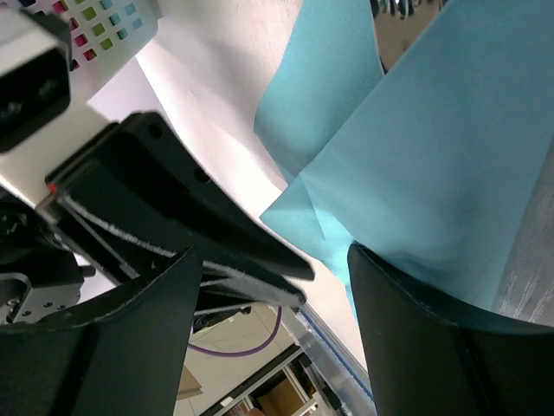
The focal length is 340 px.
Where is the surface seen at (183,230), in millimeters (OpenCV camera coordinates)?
(-45, 8, 162)

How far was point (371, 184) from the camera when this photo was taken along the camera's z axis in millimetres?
121

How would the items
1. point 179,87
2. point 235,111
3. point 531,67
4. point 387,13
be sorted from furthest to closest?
1. point 179,87
2. point 235,111
3. point 387,13
4. point 531,67

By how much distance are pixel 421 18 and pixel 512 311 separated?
0.301 feet

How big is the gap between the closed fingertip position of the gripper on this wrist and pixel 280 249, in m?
0.03

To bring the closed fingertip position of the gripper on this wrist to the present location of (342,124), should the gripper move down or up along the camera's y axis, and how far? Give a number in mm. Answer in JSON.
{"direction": "up", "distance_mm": 52}

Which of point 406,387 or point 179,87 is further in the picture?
point 179,87

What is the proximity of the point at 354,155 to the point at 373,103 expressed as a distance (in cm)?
2.2

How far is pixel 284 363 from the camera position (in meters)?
2.42

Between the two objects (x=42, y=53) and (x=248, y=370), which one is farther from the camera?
(x=248, y=370)

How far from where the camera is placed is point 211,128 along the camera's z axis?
0.34 m

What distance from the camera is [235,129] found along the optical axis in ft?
0.87

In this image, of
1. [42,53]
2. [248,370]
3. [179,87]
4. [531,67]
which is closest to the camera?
[531,67]

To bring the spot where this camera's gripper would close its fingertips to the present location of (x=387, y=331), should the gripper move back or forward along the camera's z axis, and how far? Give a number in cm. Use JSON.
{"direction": "back", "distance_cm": 4.9}

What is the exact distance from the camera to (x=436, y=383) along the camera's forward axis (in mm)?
69

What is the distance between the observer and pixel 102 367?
67 millimetres

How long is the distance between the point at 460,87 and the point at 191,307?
4.49 inches

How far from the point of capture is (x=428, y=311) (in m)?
0.08

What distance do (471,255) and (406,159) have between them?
3.6 cm

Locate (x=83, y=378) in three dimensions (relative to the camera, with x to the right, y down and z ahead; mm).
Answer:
(-36, 30, 61)

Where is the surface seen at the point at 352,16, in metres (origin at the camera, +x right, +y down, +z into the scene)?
(0.021, -0.055, 0.095)

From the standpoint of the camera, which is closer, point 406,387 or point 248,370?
point 406,387

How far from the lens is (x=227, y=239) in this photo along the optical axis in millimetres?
173

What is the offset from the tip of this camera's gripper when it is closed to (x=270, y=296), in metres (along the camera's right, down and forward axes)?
(-0.003, 0.026, 0.026)

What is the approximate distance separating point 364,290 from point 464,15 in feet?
0.30

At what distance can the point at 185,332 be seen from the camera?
0.406 ft
